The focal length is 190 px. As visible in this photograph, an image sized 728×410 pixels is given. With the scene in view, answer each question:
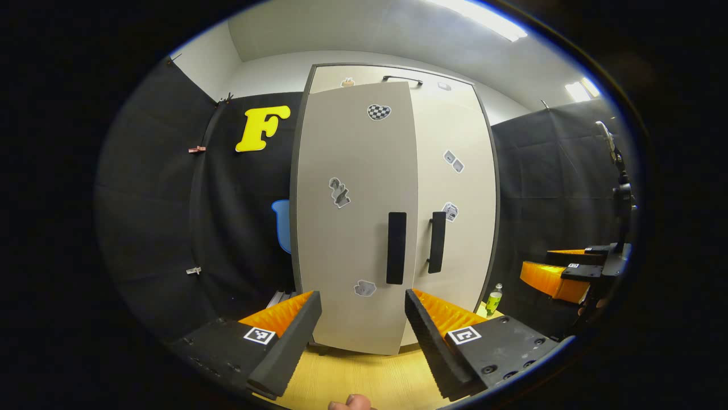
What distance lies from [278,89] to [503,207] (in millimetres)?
1733

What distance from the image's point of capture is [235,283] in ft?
2.41

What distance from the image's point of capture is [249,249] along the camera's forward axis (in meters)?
0.81

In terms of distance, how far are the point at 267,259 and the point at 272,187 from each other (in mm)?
440

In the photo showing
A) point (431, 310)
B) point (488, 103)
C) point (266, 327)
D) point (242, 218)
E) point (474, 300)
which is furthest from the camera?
point (488, 103)

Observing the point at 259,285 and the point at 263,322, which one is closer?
the point at 263,322

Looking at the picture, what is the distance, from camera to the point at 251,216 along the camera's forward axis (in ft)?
2.71

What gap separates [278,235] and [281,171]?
15.35 inches

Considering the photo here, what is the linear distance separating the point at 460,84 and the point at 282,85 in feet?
3.87

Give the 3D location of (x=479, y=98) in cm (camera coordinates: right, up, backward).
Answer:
(32.3, 34.2, -33.9)

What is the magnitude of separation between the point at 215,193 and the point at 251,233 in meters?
0.32

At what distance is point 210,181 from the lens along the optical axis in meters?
0.72

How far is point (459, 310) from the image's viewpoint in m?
0.09

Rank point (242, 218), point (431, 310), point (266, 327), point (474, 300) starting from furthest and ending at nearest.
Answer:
point (242, 218) → point (474, 300) → point (431, 310) → point (266, 327)

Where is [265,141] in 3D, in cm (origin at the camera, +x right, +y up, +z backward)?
(-55.5, 42.3, -86.6)

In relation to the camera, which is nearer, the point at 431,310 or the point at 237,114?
the point at 431,310

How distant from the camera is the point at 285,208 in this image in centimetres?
89.1

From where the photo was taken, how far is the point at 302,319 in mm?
93

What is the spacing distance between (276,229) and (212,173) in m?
0.52

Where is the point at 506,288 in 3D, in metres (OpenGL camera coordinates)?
(0.917, -0.595, -0.776)

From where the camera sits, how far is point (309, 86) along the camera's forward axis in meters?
0.41

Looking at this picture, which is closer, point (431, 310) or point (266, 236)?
point (431, 310)

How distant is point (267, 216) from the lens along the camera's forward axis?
86.0 centimetres
